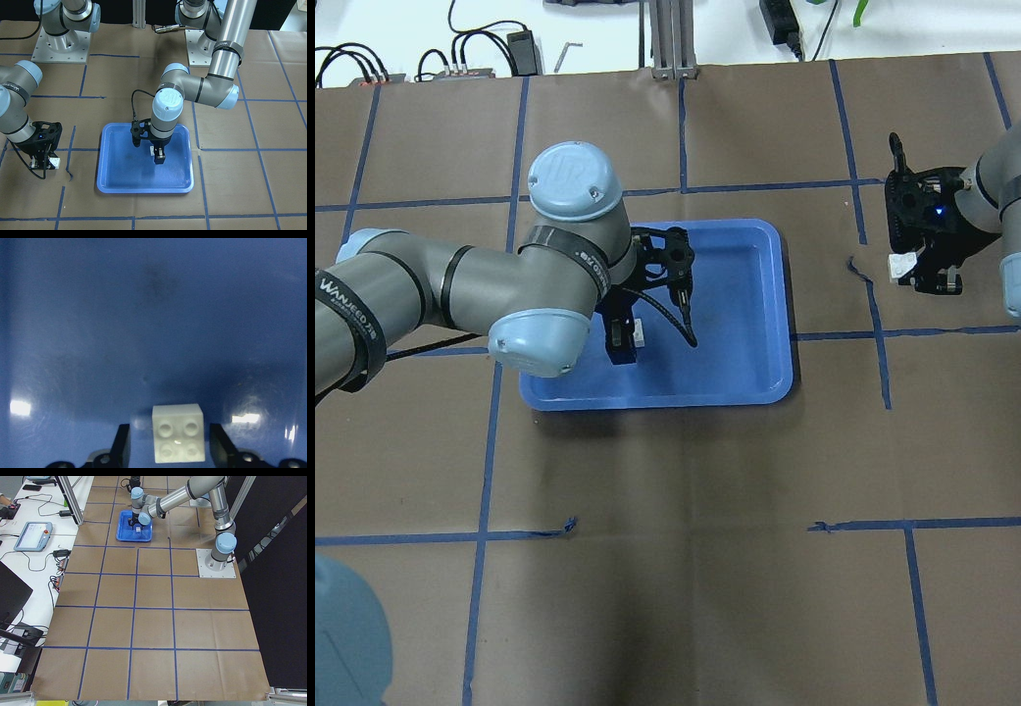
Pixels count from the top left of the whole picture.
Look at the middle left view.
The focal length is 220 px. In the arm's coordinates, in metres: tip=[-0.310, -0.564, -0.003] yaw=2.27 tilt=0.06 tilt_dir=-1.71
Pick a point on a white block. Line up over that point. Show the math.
White block: at (177, 439)
Spot straight below the gripper: (172, 433)
Gap right in the picture ≈ 0.003 m
Gap up in the picture ≈ 0.004 m
Picture right, in the arm's axes = (cos(yaw), sin(yaw)) = (cos(2.27), sin(2.27)) = (-0.644, 0.765)
Picture up, in the arm's axes = (-sin(yaw), cos(yaw)) = (-0.765, -0.644)
Move = gap right × picture right + gap up × picture up = 0.003 × (-0.644, 0.765) + 0.004 × (-0.765, -0.644) = (-0.005, 0.000) m
Target = tip + move = (-0.310, -0.564) + (-0.005, 0.000) = (-0.315, -0.564) m
Distance to move = √((-0.005)² + 0.000²) = 0.005 m
Already lined up (within 0.02 m)? 0.005 < 0.02, so yes
